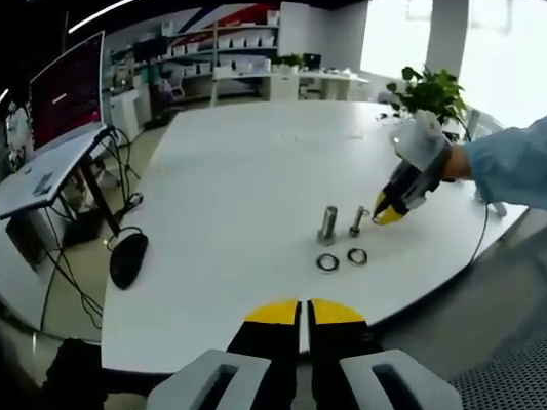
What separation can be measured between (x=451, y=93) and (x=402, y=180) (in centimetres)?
81.8

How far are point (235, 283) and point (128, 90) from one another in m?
4.77

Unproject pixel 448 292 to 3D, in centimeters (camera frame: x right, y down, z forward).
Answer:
(29.2, 15.3, 25.6)

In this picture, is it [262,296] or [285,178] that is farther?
[285,178]

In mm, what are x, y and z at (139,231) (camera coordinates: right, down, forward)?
(-280, 53, 385)

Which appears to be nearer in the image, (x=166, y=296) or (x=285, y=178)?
(x=166, y=296)

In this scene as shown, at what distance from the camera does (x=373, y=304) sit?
0.859 feet

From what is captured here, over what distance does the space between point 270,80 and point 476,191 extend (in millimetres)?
2968

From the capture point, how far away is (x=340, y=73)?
3186 mm

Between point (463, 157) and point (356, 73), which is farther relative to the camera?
point (356, 73)

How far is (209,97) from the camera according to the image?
4733 millimetres

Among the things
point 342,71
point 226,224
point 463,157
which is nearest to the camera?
point 463,157

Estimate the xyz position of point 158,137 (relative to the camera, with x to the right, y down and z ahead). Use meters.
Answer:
(-1.794, -1.010, 2.899)

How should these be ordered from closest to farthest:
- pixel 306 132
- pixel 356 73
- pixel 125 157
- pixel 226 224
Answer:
1. pixel 226 224
2. pixel 306 132
3. pixel 125 157
4. pixel 356 73

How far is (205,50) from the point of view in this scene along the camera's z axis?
160.68 inches

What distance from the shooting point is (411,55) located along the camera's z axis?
209.1 cm

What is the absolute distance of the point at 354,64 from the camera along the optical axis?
360.4 centimetres

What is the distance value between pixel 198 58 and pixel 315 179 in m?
5.48

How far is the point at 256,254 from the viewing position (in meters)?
0.34

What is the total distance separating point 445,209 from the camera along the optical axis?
16.06 inches

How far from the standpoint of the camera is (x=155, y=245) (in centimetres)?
35.9

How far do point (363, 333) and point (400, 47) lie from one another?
3.75 m

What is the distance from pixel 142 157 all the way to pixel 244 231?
106.83 inches
